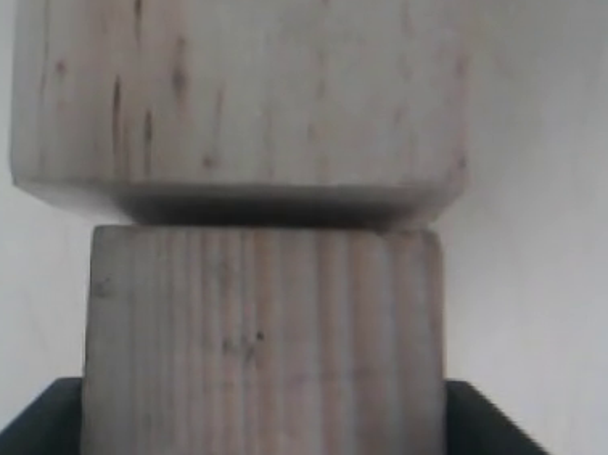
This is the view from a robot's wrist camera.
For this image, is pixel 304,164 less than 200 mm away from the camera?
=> Yes
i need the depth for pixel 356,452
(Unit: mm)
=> Pixel 356,452 sits 97 mm from the camera.
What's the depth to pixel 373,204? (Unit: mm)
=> The camera sees pixel 373,204 at a depth of 105 mm.
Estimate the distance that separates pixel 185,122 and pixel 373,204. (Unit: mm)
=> The straight-line distance between pixel 185,122 and pixel 373,204 is 27 mm.
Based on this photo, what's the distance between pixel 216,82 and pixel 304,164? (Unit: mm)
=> Measured in 3D, the distance from pixel 216,82 to pixel 304,164 is 15 mm.
